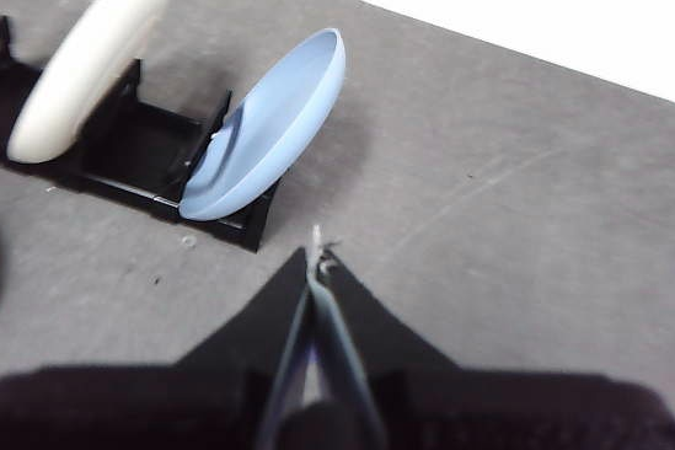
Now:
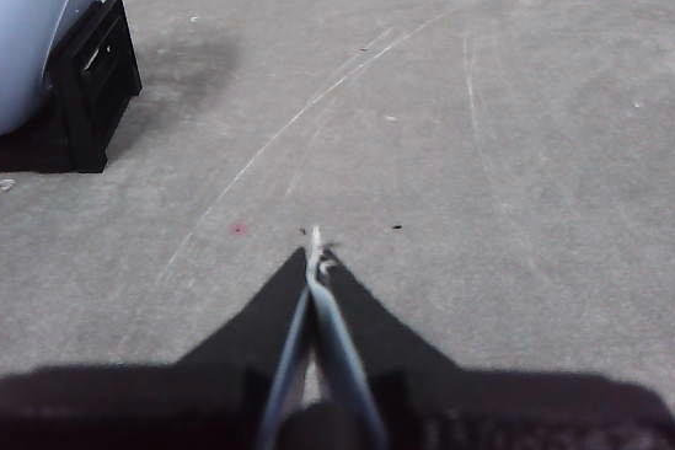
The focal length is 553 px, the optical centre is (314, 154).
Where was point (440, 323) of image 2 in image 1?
out of view
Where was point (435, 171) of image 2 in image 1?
[491, 345]
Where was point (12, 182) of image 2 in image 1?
[195, 240]
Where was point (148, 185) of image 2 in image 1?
hidden
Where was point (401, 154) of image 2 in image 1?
[470, 316]
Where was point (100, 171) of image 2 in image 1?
[255, 252]
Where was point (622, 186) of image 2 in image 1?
hidden
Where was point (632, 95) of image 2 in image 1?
[663, 317]
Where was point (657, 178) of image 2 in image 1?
hidden
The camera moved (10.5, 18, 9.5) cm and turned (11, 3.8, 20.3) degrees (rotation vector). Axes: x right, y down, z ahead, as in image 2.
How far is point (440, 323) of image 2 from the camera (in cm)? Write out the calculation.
In image 1: out of view, so can't triangulate
Depth by eye ≈ 25.4 cm
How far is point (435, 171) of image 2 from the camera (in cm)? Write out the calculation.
In image 1: (491, 345)
Lens distortion: small
Corrected for the turn = (491, 345) rotated by (-11, -3.8, -20.3) degrees = (541, 391)
Parallax in y = 391 - 171 = 220 px
Pixels from centre = 391 - 154 = 237 px
Depth = (focal length × move down - pixels from centre × move ahead) / parallax = (553 × 18 - 237 × 9.5) / 220 = (9954 - 2251.5) / 220 = 7702.5 / 220 = 35.0 cm
